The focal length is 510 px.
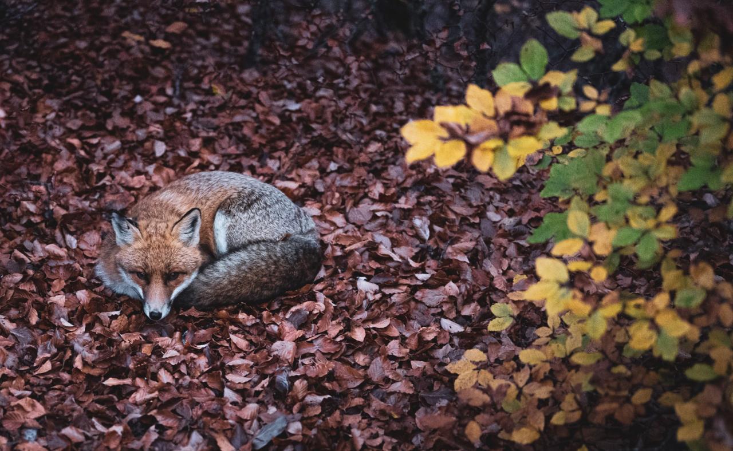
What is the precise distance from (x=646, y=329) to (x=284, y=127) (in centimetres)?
546

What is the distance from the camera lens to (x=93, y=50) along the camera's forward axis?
764 cm

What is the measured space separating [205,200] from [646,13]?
12.4 ft

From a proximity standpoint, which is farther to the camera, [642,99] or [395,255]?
[395,255]

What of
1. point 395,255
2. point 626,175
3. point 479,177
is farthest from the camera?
point 479,177

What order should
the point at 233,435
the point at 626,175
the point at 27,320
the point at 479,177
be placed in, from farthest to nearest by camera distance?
the point at 479,177 > the point at 27,320 > the point at 233,435 > the point at 626,175

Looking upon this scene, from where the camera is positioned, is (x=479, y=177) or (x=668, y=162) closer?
(x=668, y=162)

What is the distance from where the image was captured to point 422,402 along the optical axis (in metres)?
3.54

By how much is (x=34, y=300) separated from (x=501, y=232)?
4.18 metres

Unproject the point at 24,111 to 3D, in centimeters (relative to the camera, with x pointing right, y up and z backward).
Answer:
(-422, 141, -635)

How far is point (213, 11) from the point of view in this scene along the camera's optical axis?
27.9 ft

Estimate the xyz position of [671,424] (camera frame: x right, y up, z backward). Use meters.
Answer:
(1.61, -1.05, -2.72)

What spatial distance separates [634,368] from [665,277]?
2.69 feet

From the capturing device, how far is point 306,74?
305 inches

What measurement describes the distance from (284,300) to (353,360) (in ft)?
2.82

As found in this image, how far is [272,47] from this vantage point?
8.04m

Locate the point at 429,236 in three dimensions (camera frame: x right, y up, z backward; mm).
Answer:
(632, -111, -5133)

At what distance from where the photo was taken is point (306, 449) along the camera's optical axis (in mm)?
3188

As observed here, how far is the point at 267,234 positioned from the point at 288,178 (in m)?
1.48

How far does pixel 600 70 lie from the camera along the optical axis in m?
7.44

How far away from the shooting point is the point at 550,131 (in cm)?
188

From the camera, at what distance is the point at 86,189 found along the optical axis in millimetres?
5500
